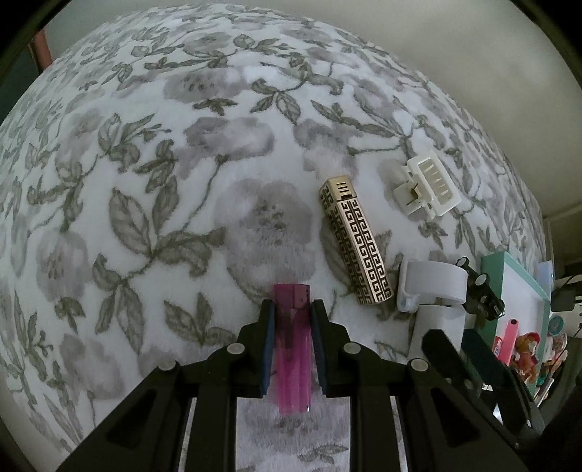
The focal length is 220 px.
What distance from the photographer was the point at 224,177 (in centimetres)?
13.5

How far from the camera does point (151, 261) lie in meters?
0.115

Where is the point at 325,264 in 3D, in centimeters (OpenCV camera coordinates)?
(2.2, 0.9, 13.6)

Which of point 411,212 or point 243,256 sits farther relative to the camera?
point 411,212

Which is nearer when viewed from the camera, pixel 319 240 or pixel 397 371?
pixel 397 371

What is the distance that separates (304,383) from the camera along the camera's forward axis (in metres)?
0.108

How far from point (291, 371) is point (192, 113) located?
0.193 metres

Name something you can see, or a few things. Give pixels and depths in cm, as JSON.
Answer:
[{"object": "pink lighter", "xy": [293, 348], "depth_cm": 11.1}, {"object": "flowered cloth", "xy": [146, 181], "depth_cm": 12.3}]

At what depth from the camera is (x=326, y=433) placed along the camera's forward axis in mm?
113

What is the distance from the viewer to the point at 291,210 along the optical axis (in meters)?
0.139

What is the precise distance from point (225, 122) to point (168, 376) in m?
0.163

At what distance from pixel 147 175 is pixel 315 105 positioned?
147 millimetres

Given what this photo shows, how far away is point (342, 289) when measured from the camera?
0.135 meters

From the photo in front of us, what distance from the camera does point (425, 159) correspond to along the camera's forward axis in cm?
14.4

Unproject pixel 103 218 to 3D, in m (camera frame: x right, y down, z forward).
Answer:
(-0.126, -0.021, 0.112)

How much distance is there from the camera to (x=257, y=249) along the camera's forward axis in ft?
0.425

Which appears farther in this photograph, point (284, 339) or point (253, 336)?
point (284, 339)

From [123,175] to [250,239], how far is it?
4.19 inches
